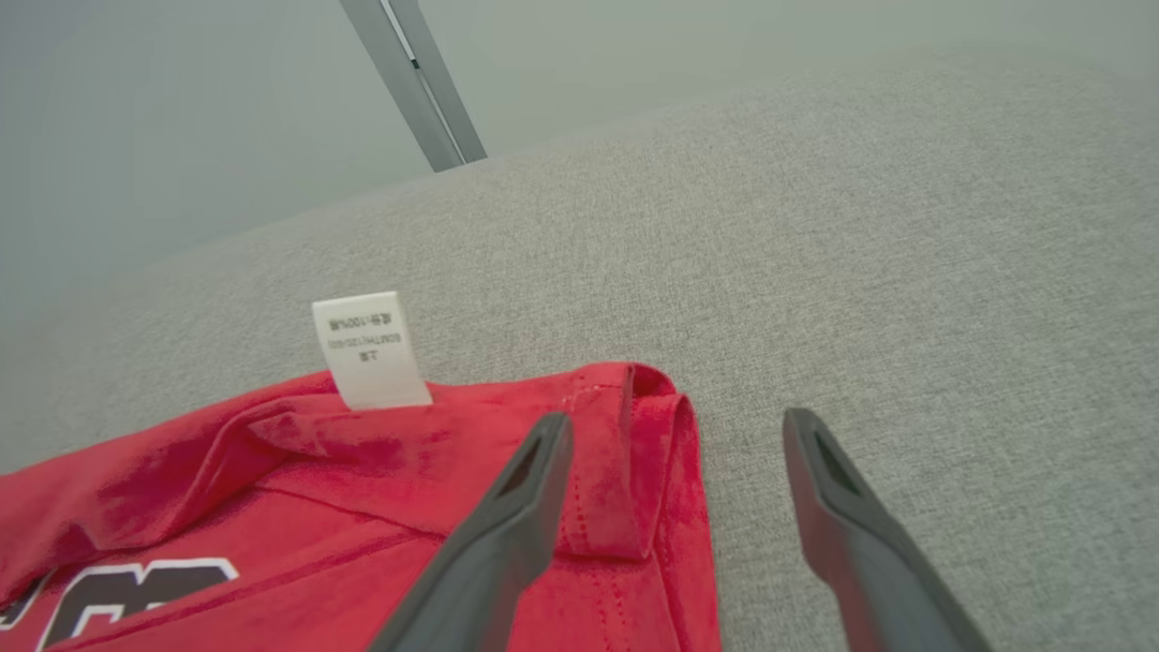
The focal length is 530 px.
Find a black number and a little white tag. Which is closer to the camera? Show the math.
Black number: pixel (134, 590), depth ≈ 16.4 cm
Little white tag: pixel (371, 350), depth ≈ 13.9 cm
Comparison: 13.9 < 16.4
Closer to the camera: little white tag
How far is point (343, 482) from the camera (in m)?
0.16
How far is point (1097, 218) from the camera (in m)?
0.20
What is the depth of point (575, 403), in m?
0.13
